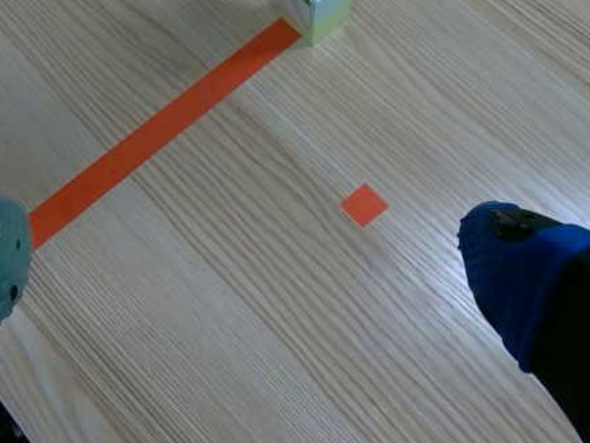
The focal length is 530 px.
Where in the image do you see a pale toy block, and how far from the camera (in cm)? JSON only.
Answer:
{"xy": [322, 0], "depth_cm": 29.7}

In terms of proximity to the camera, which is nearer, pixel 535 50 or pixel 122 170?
pixel 122 170

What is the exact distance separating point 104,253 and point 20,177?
2.76 inches

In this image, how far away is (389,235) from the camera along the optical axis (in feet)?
0.963

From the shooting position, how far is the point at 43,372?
27.1 cm

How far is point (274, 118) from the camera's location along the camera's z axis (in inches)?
12.39

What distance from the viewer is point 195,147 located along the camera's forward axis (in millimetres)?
309

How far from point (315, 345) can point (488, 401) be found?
92 mm

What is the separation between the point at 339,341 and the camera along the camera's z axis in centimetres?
27.7

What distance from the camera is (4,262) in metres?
0.103

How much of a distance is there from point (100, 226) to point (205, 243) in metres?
0.060

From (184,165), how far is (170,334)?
3.76 inches

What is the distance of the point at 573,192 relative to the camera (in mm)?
301

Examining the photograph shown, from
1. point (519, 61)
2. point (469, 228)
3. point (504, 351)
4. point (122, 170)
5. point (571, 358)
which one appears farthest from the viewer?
point (519, 61)

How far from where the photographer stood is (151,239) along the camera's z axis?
0.292 m

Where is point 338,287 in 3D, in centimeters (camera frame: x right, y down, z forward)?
(2.3, 3.5, 28.5)

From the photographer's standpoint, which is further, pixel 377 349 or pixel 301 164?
pixel 301 164

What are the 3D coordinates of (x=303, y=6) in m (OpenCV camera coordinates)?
(0.005, -0.125, 0.301)
